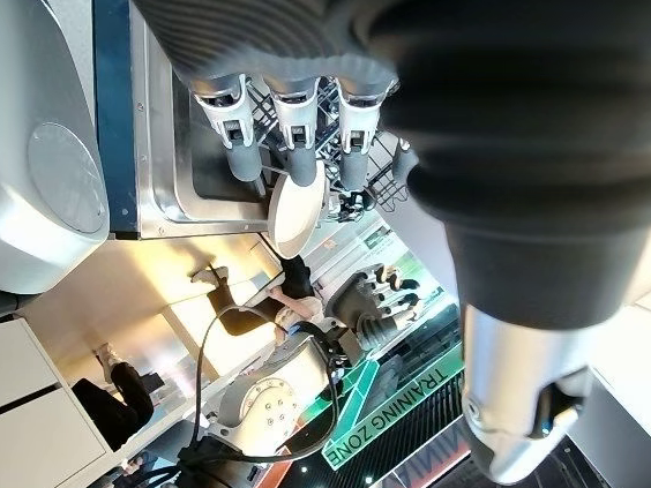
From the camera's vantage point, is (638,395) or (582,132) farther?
(638,395)

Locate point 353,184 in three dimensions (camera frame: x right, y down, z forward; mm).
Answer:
(14, -30, 183)

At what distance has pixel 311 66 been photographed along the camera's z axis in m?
0.083

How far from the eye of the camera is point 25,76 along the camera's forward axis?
0.200 metres

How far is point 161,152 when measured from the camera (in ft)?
1.321

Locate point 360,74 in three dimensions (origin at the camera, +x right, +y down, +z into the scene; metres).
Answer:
(0.008, -0.040, 0.087)

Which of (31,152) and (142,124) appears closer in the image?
(31,152)

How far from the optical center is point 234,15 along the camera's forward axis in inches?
2.69

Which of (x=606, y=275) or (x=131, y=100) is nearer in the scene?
(x=606, y=275)

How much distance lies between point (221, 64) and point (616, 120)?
0.254ft

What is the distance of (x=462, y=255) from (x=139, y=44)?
1.401 feet

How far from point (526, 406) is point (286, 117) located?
13.4cm

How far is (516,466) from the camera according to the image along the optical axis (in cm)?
11.0

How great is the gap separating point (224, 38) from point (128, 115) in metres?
0.378

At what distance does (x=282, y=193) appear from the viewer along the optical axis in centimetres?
61.5

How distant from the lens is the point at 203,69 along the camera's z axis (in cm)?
8.9

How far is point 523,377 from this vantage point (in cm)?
8.8

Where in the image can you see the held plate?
(294, 209)
